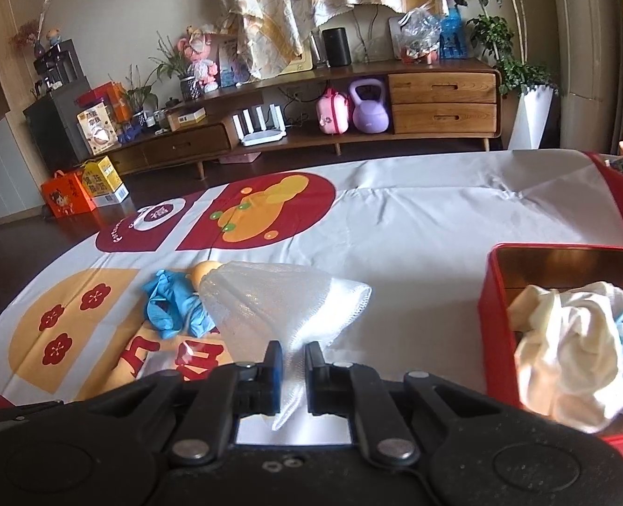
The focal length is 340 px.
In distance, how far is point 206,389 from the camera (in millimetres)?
76

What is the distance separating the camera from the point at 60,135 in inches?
71.93

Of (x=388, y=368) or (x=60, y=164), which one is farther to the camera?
(x=60, y=164)

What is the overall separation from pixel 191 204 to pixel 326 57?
1432mm

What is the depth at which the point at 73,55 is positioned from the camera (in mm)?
1755

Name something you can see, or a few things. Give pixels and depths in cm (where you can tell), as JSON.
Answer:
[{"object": "red box", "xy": [496, 323], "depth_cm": 22.6}, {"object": "white mesh bag", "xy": [283, 304]}, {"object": "cream cloth", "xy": [568, 346], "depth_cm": 18.4}]

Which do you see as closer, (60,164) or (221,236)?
(221,236)

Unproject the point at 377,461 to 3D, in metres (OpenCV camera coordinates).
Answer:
(0.012, 0.036, 0.052)

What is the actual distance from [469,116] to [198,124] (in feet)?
4.458

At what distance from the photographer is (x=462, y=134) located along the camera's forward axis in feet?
4.747

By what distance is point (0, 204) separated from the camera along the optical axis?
244.2 cm

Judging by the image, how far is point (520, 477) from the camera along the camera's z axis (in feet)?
0.136

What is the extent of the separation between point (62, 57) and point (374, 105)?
219.5 cm

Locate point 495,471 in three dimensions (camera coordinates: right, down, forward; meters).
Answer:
(0.032, 0.037, 0.045)

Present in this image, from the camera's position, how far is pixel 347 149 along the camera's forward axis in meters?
1.772

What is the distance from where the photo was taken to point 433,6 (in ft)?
4.039

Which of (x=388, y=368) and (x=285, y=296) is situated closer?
(x=285, y=296)

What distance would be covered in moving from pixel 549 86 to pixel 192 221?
1.643 meters
